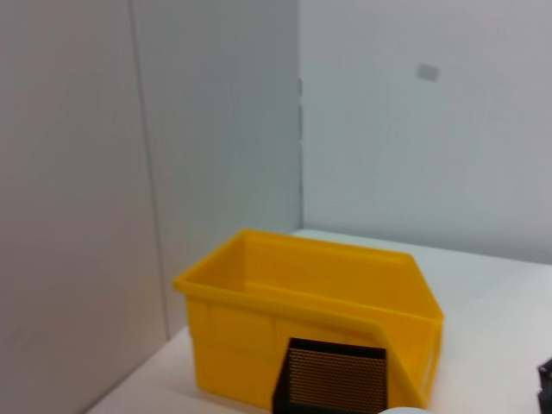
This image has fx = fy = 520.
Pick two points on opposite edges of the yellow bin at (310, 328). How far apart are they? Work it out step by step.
Physical size ≈ 24.0 cm
Opposite edges: (187, 313), (442, 338)
Size in pixels = √((442 − 187)² + (338 − 313)²) = 256 px
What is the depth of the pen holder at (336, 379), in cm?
38.4
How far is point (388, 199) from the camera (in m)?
0.872
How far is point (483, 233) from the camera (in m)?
0.834
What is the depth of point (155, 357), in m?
0.560
